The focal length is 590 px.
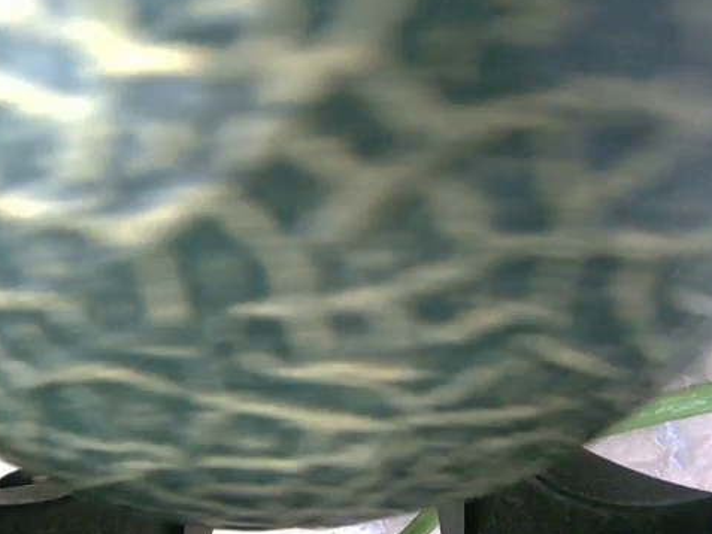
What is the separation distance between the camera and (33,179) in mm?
49

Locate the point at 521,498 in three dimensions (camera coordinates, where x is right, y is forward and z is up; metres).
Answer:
(0.022, 0.075, -0.030)

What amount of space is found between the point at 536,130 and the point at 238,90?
0.077ft

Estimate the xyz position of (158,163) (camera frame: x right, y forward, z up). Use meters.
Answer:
(-0.016, 0.048, 0.008)

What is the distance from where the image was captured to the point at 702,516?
0.043 meters

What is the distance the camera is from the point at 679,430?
148mm

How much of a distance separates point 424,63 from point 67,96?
0.092 feet

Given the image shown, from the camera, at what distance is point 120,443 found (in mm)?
62

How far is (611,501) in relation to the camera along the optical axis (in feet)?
0.193

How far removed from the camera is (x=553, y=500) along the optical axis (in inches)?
2.54

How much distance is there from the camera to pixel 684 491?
0.224 ft

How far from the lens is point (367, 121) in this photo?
4.6 cm

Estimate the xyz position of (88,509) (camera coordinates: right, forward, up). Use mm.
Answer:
(-31, 64, -28)

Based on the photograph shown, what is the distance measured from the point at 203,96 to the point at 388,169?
15 mm

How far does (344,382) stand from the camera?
51 millimetres

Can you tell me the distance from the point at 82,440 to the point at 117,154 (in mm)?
34
